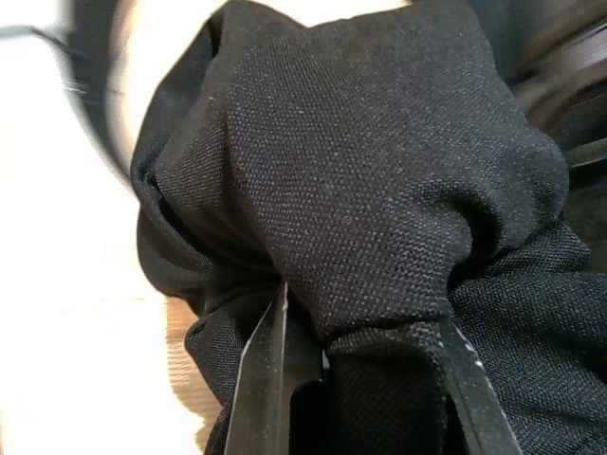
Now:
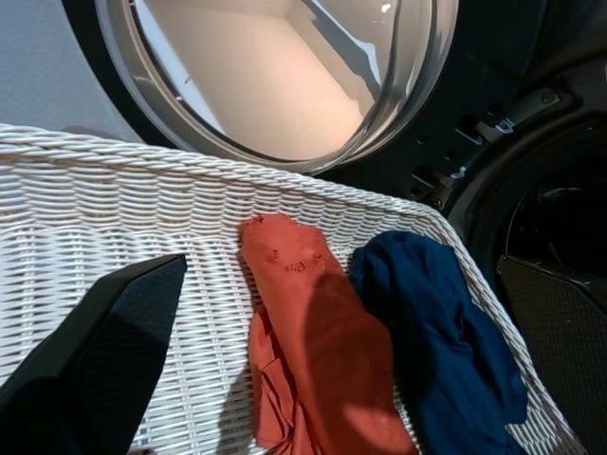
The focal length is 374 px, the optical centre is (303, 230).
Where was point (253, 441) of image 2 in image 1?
out of view
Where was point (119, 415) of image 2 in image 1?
on the gripper
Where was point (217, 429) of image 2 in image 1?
out of view
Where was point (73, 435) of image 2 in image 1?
on the gripper
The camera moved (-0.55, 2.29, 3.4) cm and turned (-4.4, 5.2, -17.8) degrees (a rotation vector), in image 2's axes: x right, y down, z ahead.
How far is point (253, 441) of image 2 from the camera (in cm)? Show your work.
In image 1: out of view, so can't triangulate
Depth by eye: about 23.4 cm
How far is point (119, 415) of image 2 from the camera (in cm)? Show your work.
In image 1: it moves with the camera, so can't triangulate
Depth by eye: about 7.2 cm
